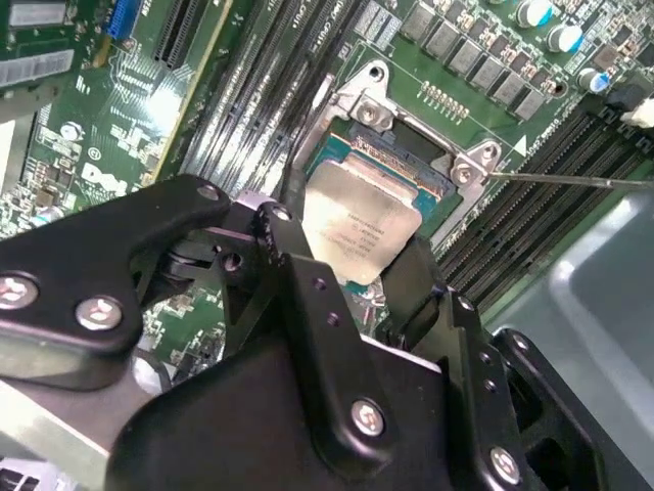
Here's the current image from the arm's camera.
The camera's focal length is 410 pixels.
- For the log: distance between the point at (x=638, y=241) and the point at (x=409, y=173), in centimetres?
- 10.1 centimetres.
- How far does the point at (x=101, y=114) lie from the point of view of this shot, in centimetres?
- 16.1 centimetres.
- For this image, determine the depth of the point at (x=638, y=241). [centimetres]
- 16.4 centimetres.
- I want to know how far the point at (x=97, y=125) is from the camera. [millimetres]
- 164 millimetres.
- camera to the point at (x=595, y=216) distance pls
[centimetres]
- 17.7 centimetres.
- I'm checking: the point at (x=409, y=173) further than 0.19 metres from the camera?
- No.
